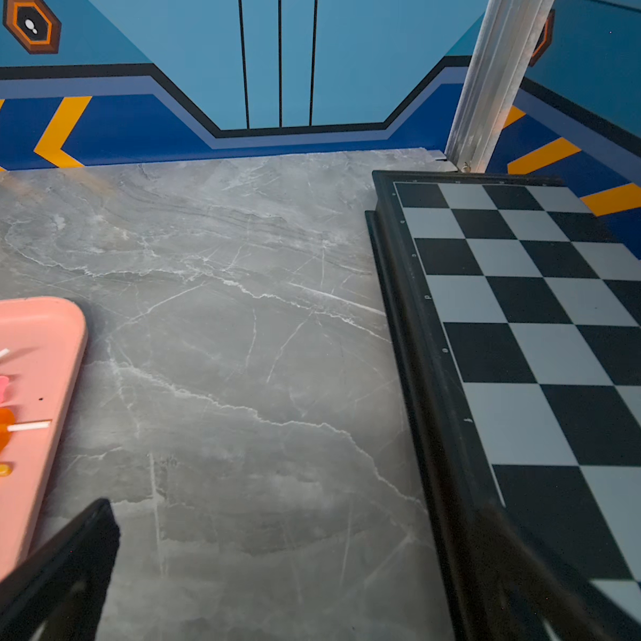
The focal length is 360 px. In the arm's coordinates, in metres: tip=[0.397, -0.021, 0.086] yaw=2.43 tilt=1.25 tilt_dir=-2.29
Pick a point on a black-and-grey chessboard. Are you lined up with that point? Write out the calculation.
Black-and-grey chessboard: at (596, 361)
Where the gripper would land if lowered straight down: (292, 581)
Offset right in the picture ≈ 0.148 m
Offset up in the picture ≈ 0.078 m
Picture right, in the arm's axes = (cos(yaw), sin(yaw)) = (cos(2.43), sin(2.43)) = (-0.757, 0.653)
Picture up, in the arm's axes = (-sin(yaw), cos(yaw)) = (-0.653, -0.757)
Move = offset right × picture right + offset up × picture up = 0.148 × (-0.757, 0.653) + 0.078 × (-0.653, -0.757) = (-0.163, 0.038) m
Goal = tip + move = (0.397, -0.021) + (-0.163, 0.038) = (0.234, 0.017) m
Length of the move = √((-0.163)² + 0.038²) = 0.167 m
Lined up (within 0.02 m)? 0.167 ≥ 0.02, so no
